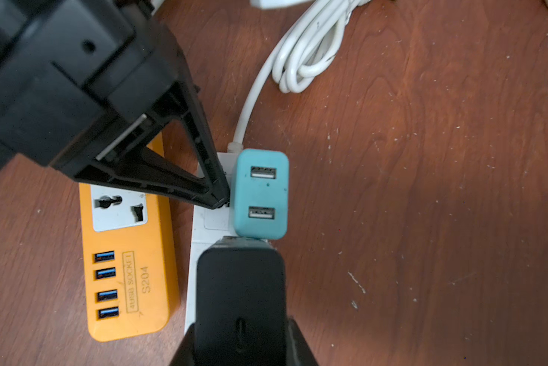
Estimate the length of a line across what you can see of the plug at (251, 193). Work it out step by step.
Physical size ≈ 2.6 cm
Opposite edges: (231, 193), (288, 195)
Size in the image = √((288 - 231)² + (195 - 193)²) = 57 px
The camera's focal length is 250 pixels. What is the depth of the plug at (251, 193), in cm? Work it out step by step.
Distance = focal length × physical size / size in the image = 250 × 2.6 / 57 = 11.4 cm
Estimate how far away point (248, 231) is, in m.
0.112
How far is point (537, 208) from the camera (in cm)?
20.9
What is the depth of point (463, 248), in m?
0.199
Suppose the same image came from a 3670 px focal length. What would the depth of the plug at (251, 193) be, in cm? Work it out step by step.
Distance = focal length × physical size / size in the image = 3670 × 2.6 / 57 = 167.4 cm
